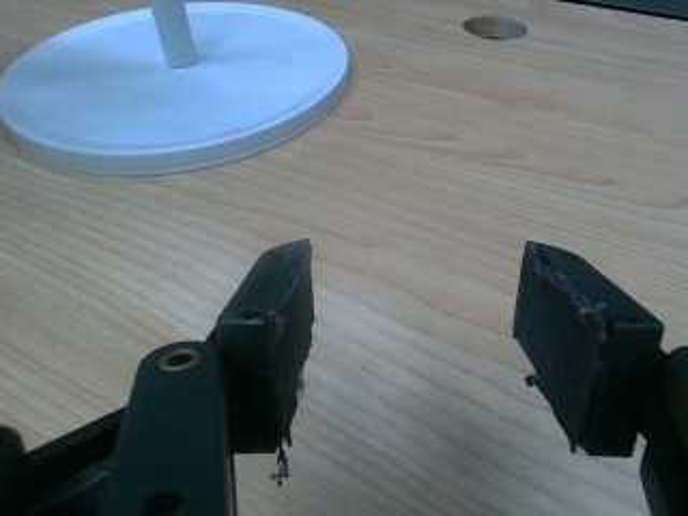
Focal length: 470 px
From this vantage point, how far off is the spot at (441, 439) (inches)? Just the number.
5.4
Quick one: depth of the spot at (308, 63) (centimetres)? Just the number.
28.6
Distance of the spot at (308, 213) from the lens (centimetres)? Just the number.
20.7
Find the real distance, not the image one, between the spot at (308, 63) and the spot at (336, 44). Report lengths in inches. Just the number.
1.2
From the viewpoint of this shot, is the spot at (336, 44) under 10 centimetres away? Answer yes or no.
No.
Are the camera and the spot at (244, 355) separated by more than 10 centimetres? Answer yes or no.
No.
